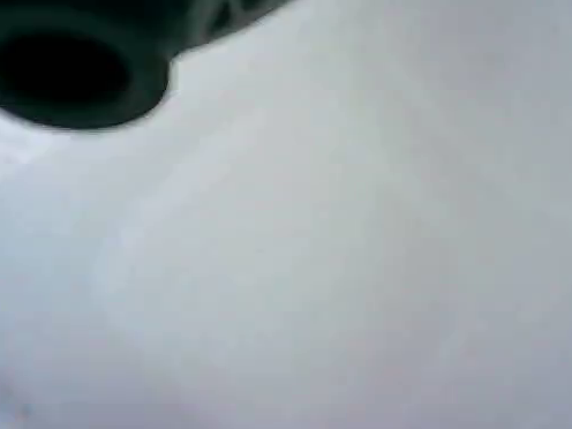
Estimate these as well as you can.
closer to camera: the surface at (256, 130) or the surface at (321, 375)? the surface at (256, 130)
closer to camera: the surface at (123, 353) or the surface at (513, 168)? the surface at (513, 168)
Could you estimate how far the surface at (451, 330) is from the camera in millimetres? about 222 millimetres
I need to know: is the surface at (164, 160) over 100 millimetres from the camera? yes
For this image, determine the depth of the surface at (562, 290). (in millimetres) about 211 millimetres
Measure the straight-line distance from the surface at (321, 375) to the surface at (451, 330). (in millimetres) about 62 millimetres
